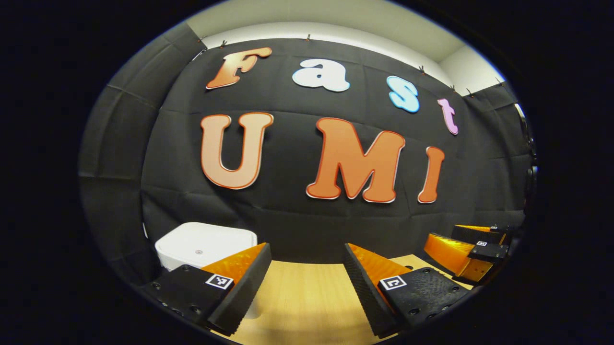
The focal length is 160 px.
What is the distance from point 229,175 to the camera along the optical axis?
20.60 inches

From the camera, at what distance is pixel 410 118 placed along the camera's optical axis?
1.820 ft

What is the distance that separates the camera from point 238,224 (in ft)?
1.83

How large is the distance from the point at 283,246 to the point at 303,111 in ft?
2.03

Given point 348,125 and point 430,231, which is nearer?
point 348,125

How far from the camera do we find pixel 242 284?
6.4 cm

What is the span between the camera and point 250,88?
1.679 feet

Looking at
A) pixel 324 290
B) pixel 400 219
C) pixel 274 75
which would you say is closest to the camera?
pixel 324 290

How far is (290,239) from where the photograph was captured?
574 mm

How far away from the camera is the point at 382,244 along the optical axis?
2.003 ft

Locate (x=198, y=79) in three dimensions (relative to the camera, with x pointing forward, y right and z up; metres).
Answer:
(0.481, -0.561, 0.568)

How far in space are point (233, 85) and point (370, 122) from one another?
61.0 cm

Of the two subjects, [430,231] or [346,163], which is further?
[430,231]

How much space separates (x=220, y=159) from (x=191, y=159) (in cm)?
15.7

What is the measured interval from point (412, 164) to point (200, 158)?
902 millimetres

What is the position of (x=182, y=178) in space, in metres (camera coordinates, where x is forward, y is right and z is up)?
(0.504, -0.541, -0.012)

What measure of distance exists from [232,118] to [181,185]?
0.40 m

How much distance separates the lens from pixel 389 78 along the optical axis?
0.54m

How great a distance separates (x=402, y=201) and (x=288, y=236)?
20.30 inches

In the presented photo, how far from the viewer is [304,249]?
58.9cm

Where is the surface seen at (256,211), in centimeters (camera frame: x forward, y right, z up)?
(54.7, -19.3, -15.4)

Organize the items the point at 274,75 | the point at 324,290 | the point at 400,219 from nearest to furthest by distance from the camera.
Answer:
the point at 324,290 → the point at 274,75 → the point at 400,219
